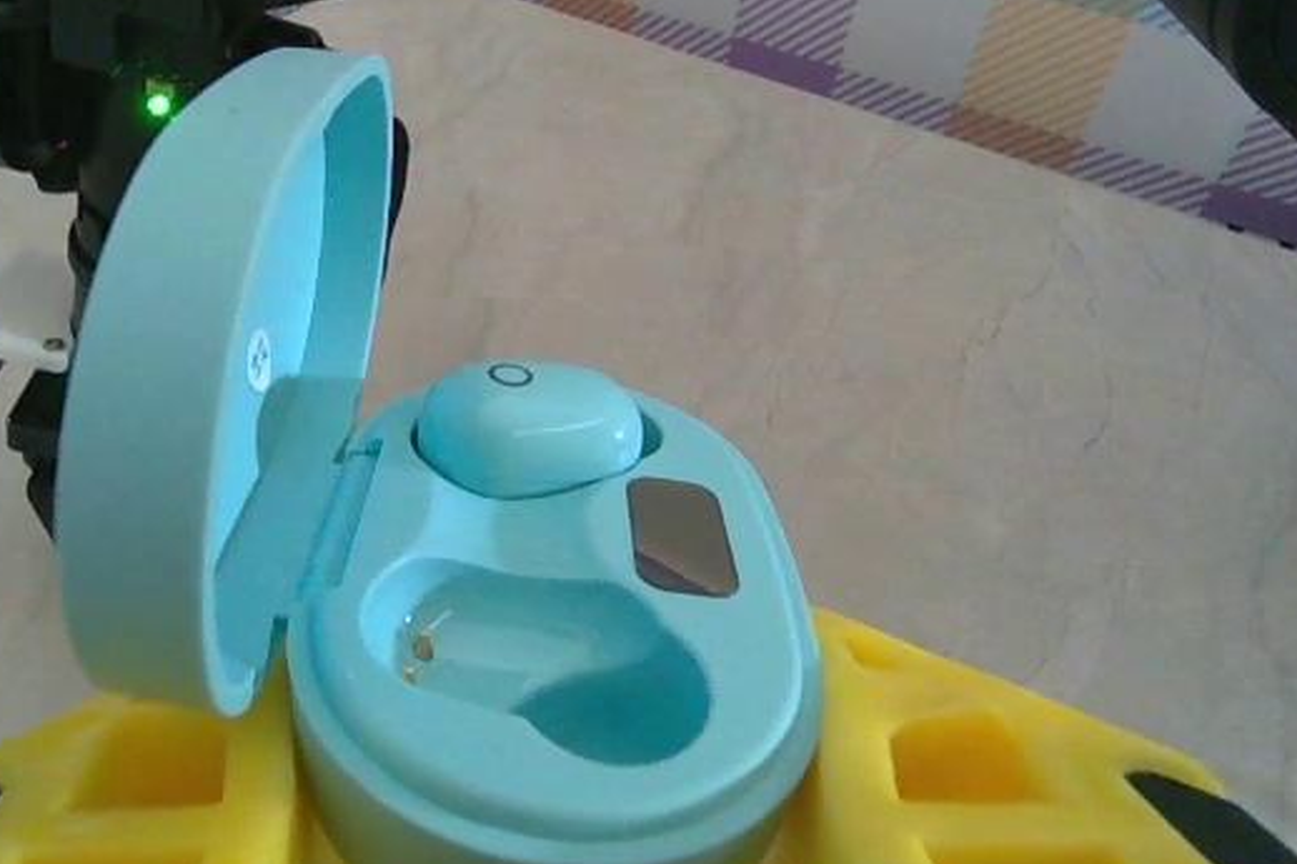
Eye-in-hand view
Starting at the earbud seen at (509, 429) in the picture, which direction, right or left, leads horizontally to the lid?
Left
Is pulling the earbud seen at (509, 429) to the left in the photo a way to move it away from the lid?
No
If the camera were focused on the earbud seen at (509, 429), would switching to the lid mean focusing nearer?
Yes
